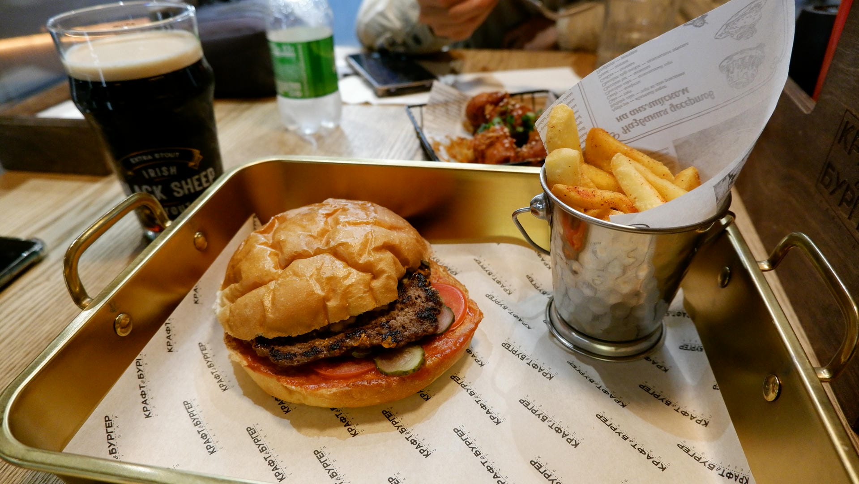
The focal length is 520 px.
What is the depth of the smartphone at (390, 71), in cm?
68.6
